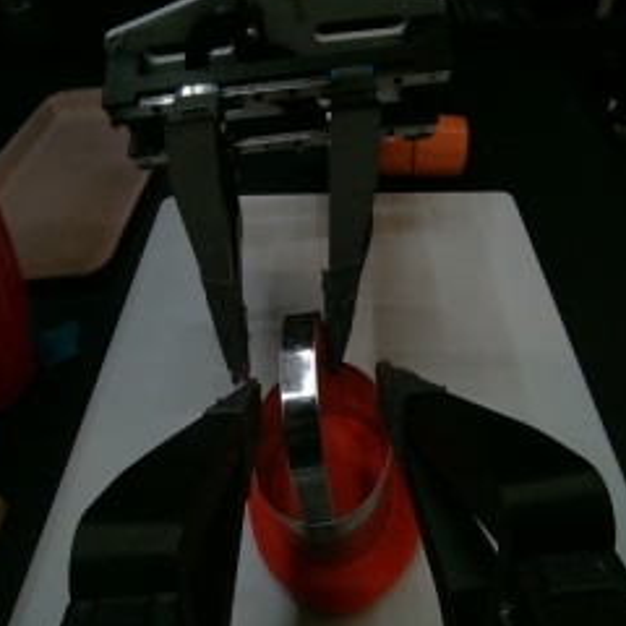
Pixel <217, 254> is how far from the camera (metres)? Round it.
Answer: 0.16 m
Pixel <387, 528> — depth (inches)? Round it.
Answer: 6 in
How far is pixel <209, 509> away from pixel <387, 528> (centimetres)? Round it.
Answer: 9 cm
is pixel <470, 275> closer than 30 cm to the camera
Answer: yes
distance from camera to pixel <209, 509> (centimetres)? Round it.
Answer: 9 cm
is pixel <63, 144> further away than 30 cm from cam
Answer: yes
